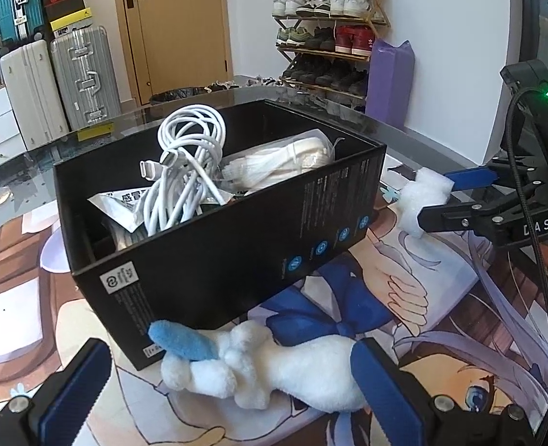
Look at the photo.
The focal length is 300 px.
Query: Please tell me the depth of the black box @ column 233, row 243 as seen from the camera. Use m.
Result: 0.122
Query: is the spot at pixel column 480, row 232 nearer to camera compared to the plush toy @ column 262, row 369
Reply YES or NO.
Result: NO
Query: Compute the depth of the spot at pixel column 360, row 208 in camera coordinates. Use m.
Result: 0.183
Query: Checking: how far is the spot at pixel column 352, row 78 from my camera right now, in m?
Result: 1.465
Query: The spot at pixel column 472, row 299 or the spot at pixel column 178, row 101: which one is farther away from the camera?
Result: spot at pixel column 178, row 101
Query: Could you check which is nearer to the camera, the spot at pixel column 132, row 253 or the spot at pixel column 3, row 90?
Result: spot at pixel column 132, row 253
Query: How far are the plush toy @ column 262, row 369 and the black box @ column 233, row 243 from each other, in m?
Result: 0.053
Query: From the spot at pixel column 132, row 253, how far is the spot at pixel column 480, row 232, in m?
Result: 0.193
